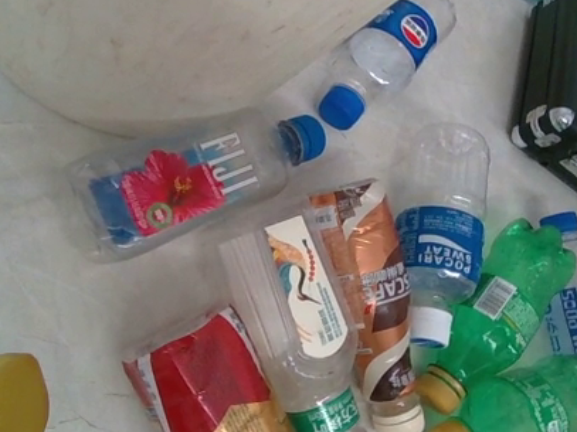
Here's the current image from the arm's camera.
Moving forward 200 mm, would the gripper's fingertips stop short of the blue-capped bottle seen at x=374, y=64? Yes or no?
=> Yes.
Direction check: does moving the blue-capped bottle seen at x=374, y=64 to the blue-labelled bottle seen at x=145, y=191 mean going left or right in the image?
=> left
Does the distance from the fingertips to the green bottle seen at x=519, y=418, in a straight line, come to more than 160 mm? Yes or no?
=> Yes.
